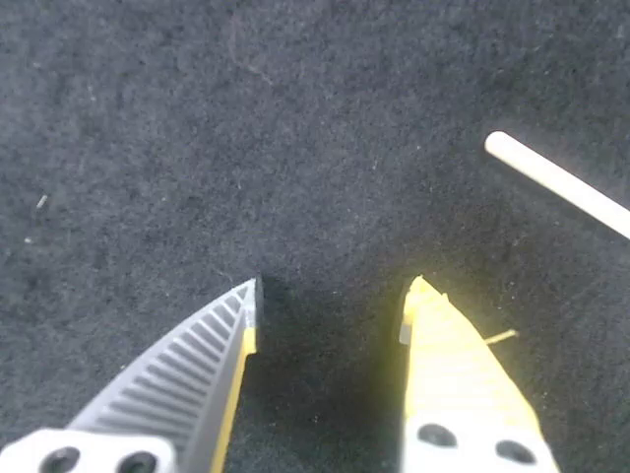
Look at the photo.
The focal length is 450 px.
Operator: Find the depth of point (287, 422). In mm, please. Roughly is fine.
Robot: 136
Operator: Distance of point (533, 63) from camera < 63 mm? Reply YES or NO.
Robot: NO.
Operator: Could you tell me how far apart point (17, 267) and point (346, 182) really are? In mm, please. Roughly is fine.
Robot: 92
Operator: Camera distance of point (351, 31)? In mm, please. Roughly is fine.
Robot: 116
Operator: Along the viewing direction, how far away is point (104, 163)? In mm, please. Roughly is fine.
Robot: 118
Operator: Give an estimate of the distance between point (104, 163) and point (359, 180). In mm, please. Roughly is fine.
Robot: 68
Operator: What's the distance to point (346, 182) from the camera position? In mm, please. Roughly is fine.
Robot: 123
